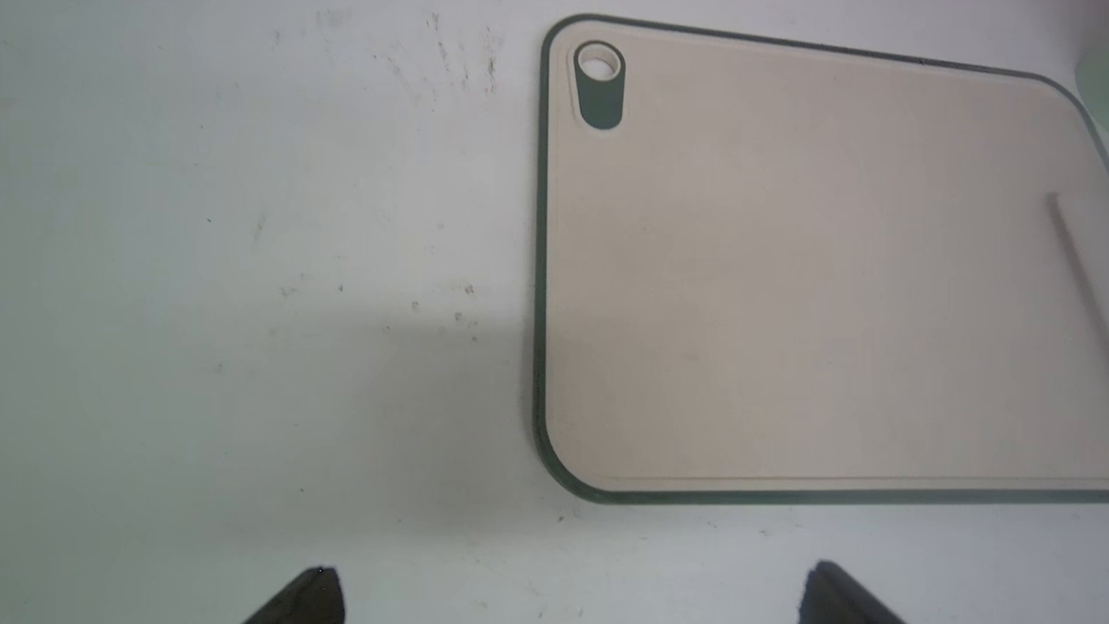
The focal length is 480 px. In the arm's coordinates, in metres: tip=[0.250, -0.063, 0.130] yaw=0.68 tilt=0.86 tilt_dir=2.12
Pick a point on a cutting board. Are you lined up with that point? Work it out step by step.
Cutting board: pixel (813, 313)
Going straight down, the gripper lands at: (533, 552)
Offset right in the image ≈ 0.149 m
Offset up in the image ≈ 0.110 m
Image right, in the arm's axes = (cos(yaw), sin(yaw)) = (cos(0.68), sin(0.68)) = (0.778, 0.629)
Image up, in the arm's axes = (-sin(yaw), cos(yaw)) = (-0.629, 0.778)
Move = offset right * image right + offset up * image up = 0.149 * (0.778, 0.629) + 0.110 * (-0.629, 0.778) = (0.047, 0.179) m
Target = tip + move = (0.250, -0.063) + (0.047, 0.179) = (0.297, 0.116) m
Length of the move = sqrt(0.047^2 + 0.179^2) = 0.185 m
Lined up (within 0.02 m)? 0.185 >= 0.02, so no
